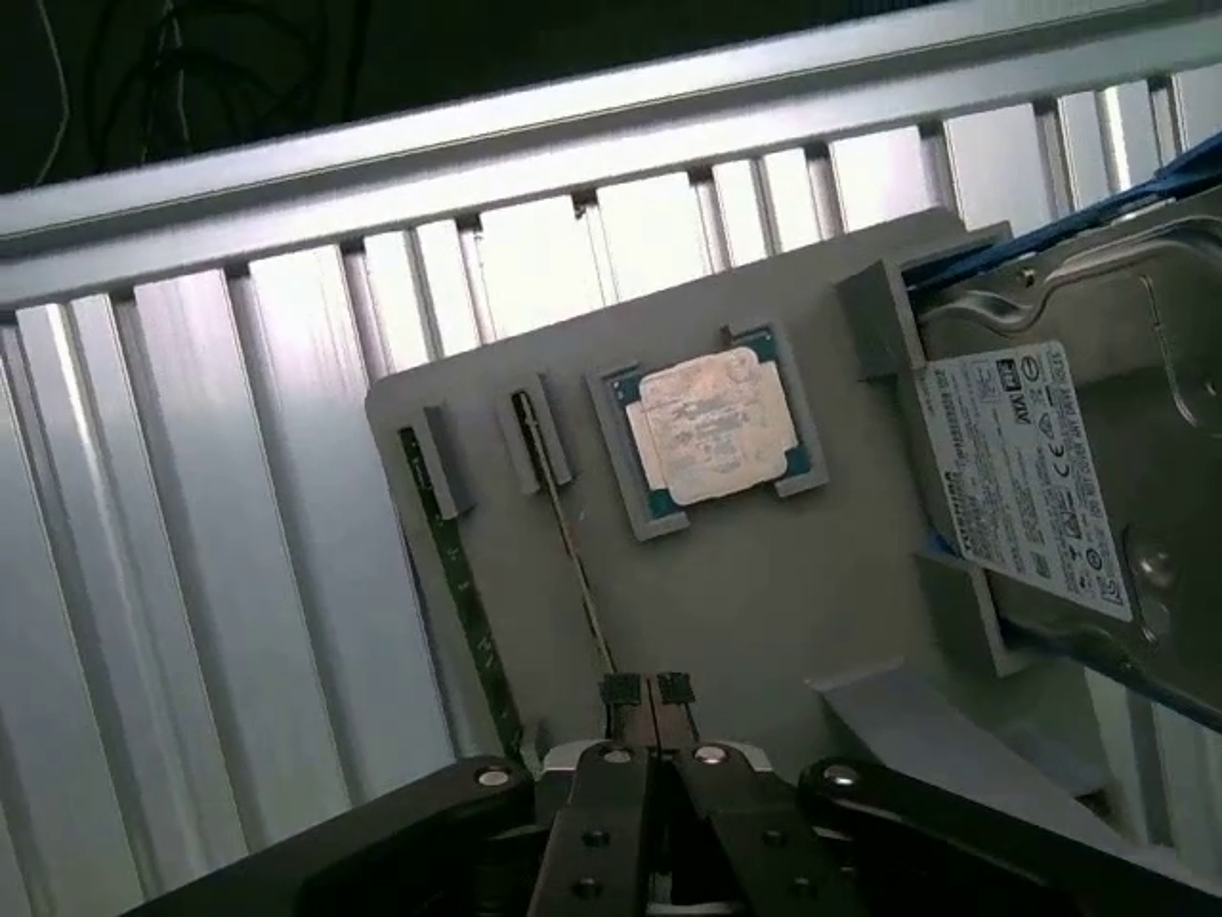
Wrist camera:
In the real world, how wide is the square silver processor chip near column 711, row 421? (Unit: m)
roughly 0.049 m
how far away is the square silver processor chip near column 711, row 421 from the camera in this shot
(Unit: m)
roughly 0.235 m
